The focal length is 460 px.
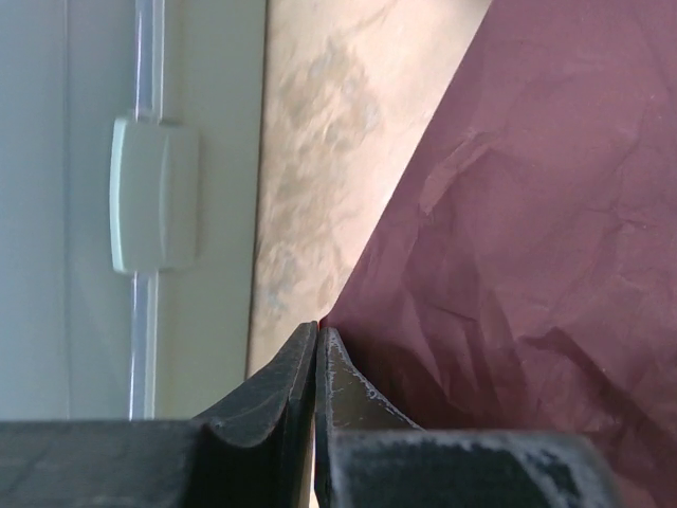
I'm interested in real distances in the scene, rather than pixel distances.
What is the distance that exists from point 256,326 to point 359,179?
0.160 m

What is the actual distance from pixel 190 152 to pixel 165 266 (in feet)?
0.247

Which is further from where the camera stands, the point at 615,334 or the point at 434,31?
the point at 434,31

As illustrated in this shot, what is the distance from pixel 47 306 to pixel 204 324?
0.108 m

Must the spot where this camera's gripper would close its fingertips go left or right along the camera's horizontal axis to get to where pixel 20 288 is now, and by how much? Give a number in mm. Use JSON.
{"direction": "left", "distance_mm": 165}

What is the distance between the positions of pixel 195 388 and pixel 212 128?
0.192 m

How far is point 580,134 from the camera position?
0.219 m

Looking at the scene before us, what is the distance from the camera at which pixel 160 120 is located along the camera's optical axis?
0.278 meters

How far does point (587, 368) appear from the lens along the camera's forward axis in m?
0.217

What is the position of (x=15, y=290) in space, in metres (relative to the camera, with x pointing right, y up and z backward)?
(-0.173, -0.020, -0.244)

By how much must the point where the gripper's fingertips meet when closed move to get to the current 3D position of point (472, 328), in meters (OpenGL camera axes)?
(0.074, -0.013, -0.084)

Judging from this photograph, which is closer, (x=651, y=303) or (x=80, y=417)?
(x=651, y=303)

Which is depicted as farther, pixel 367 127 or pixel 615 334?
pixel 367 127

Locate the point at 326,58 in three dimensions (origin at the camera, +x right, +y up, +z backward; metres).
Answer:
(-0.009, 0.144, -0.337)

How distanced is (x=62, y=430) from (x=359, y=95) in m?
0.319

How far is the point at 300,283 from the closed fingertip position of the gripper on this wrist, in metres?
0.220

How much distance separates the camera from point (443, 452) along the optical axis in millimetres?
32

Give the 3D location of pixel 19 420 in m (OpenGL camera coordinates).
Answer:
(-0.180, -0.094, -0.256)

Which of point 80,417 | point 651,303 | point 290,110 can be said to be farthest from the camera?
point 290,110

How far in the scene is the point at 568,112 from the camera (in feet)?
0.728

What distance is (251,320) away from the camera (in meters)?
0.399

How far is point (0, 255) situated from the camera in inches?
9.25

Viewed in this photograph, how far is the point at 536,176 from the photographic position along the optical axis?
225mm

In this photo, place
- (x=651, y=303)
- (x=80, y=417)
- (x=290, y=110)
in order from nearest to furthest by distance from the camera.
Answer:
1. (x=651, y=303)
2. (x=80, y=417)
3. (x=290, y=110)

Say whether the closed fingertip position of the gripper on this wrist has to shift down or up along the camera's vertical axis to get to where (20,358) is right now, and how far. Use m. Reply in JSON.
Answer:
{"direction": "down", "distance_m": 0.033}

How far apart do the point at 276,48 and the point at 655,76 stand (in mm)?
263

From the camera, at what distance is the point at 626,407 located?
0.687 feet
